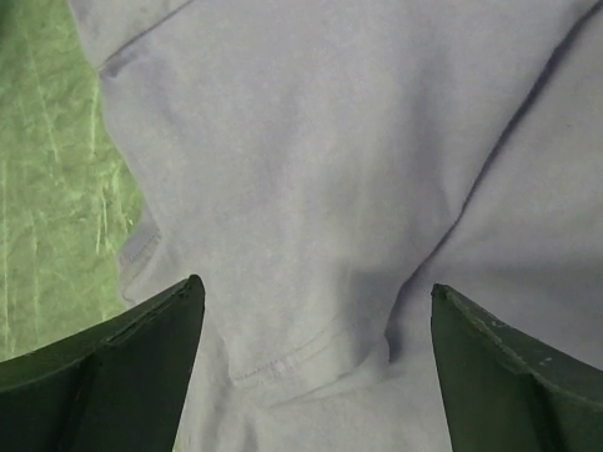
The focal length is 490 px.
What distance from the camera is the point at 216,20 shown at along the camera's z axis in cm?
20.2

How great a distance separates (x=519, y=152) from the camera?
0.504 ft

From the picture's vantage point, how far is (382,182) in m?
0.171

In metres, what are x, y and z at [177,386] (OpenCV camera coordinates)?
(-0.032, 0.042, 0.129)

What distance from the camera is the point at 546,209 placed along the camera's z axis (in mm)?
152

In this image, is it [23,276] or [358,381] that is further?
[23,276]

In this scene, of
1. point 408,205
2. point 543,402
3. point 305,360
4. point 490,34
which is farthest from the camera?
point 305,360

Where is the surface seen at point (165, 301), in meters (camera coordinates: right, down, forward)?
(-0.034, 0.019, 0.125)

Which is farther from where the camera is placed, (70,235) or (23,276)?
(23,276)

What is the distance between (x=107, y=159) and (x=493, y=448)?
0.803ft

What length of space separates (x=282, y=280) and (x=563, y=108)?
5.13 inches

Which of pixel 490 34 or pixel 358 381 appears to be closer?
pixel 490 34

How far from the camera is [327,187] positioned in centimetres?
19.2

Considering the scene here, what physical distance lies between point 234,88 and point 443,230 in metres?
0.102

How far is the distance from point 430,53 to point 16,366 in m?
0.139

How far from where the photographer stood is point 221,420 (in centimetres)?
25.0

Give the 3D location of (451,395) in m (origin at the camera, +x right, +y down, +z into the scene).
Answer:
(0.038, 0.043, 0.121)

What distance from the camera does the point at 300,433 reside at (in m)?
0.229

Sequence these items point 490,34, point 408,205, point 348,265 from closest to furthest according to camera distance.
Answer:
point 490,34
point 408,205
point 348,265

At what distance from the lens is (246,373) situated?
240 mm

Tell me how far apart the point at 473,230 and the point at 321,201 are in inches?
2.39

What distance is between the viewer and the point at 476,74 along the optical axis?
5.90 inches

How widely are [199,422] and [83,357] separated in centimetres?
18.4
